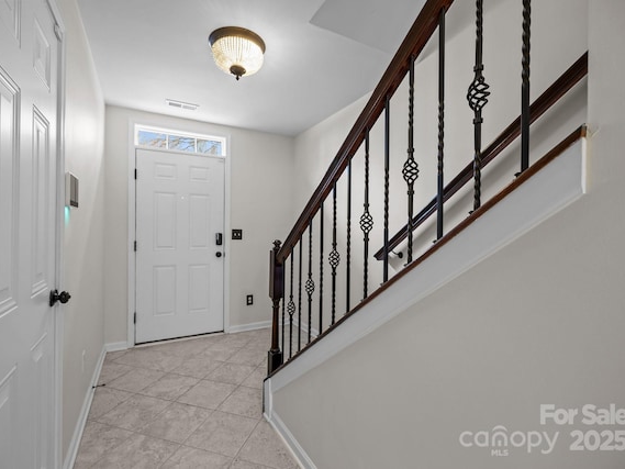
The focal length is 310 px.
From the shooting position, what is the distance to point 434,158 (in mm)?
2145

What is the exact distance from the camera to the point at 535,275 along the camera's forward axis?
661mm

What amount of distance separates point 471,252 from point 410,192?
298 mm

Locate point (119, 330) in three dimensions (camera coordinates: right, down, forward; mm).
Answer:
(-1993, 983, 3066)

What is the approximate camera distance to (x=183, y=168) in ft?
11.0

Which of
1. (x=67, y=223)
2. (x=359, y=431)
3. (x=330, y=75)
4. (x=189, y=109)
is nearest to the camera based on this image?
(x=359, y=431)

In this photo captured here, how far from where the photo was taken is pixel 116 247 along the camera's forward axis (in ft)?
10.0

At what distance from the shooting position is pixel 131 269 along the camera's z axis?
123 inches

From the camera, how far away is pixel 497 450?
2.43 feet

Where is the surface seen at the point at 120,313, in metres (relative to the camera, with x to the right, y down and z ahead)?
(-1.99, 0.82, 3.08)

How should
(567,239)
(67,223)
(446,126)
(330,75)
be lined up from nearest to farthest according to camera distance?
(567,239) < (67,223) < (446,126) < (330,75)

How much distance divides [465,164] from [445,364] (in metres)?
1.49

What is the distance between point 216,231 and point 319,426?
2.59 meters

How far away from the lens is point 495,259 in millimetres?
737

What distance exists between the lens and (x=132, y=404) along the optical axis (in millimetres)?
2088

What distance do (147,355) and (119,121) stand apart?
237 centimetres

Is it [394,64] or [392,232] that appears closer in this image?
[394,64]

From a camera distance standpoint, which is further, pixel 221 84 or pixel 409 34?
pixel 221 84

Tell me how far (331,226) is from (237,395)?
5.95 ft

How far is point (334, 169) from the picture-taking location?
1.38m

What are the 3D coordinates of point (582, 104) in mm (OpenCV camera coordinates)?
(1103, -531, 1290)

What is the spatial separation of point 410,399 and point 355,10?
2.04 m

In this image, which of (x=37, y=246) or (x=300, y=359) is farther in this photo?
(x=300, y=359)
